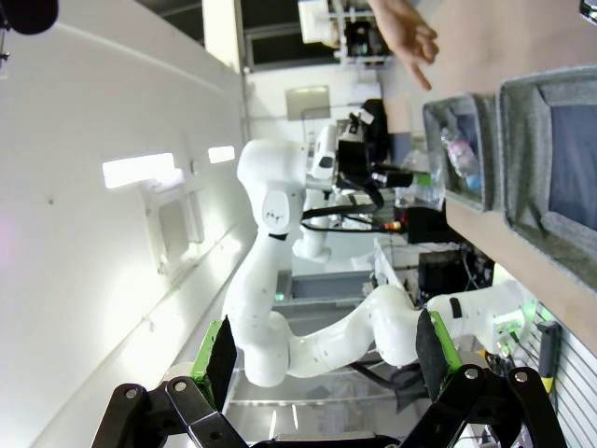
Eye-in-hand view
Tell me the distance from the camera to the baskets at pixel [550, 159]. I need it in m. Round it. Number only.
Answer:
0.4
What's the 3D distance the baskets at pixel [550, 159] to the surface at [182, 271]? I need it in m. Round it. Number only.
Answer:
3.0
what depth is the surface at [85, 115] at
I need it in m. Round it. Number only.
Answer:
1.8
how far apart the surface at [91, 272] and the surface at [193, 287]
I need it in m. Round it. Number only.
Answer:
1.3
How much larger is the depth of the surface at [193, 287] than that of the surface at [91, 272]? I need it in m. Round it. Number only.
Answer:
1.3
